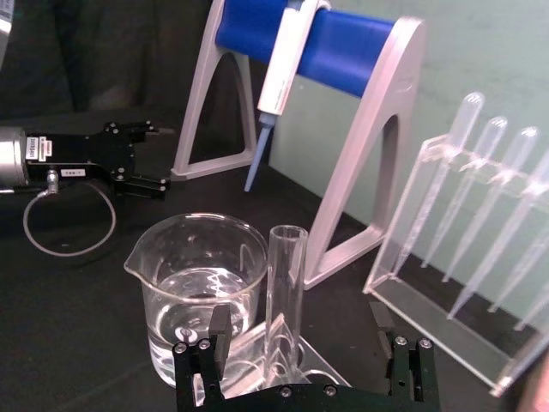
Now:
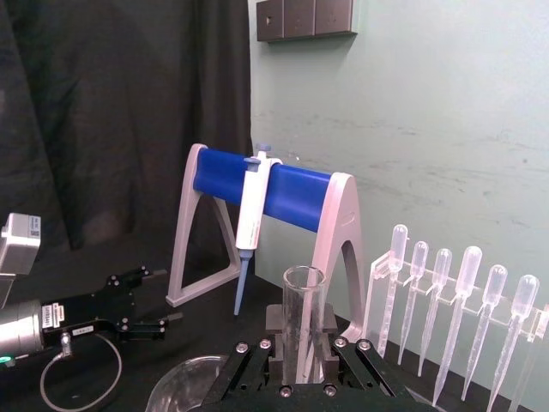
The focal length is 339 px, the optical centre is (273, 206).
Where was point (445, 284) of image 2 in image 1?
[516, 174]
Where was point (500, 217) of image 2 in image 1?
out of view
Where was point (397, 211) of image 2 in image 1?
[439, 123]
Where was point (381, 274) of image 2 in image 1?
[433, 155]
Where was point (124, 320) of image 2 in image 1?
[121, 170]
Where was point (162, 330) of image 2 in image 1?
[162, 188]
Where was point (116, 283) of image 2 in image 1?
[115, 131]
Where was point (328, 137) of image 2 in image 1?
hidden
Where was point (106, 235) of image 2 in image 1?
[114, 103]
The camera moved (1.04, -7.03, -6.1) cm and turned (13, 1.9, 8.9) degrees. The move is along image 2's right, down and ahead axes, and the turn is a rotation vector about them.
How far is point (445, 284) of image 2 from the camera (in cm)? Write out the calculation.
Match in image 1: (516, 174)
Lens distortion: small
Without the rotation = (516, 174) rotated by (-13, -1.9, -8.9) degrees = (496, 215)
Disparity in y = 215 − 284 = -69 px
Pixels from centre = 215 − 206 = 9 px
Depth = (focal length × move down − pixels from centre × move ahead) ÷ disparity = (339 × (-7.03) − 9 × (-6.1)) ÷ (-69) = (-2383.17 − (-54.9)) ÷ (-69) = -2328.27 ÷ (-69) = 33.7 cm
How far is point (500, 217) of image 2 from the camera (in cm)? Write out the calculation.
Match in image 1: out of view, so can't triangulate
Estimated depth ≈ 64.8 cm
